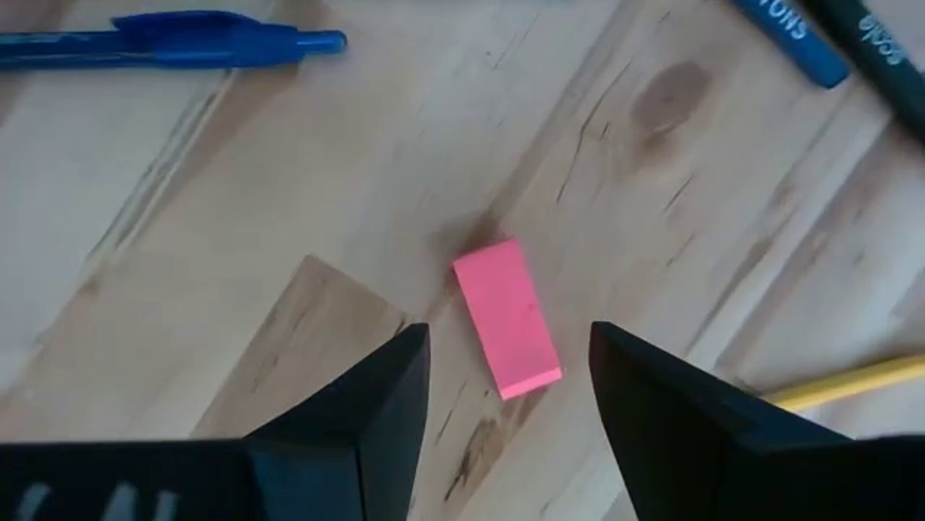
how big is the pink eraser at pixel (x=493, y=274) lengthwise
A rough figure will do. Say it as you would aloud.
five centimetres
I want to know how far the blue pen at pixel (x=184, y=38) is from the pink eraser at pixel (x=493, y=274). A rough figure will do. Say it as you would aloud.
eleven centimetres
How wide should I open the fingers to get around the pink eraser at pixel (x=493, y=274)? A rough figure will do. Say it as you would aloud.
two centimetres
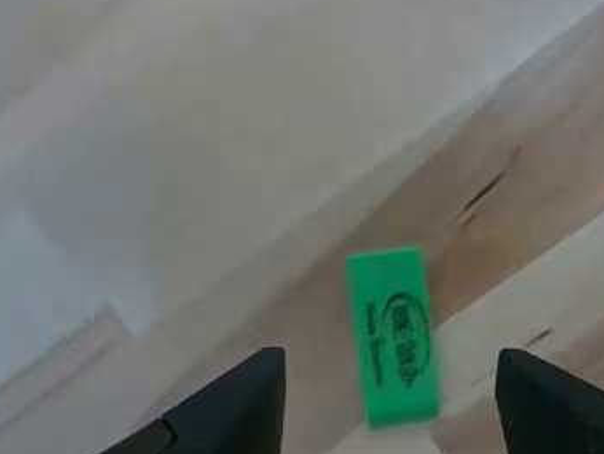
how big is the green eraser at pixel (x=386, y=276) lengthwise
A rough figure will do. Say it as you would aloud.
five centimetres
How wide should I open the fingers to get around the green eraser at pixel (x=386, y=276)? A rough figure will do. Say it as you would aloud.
two centimetres
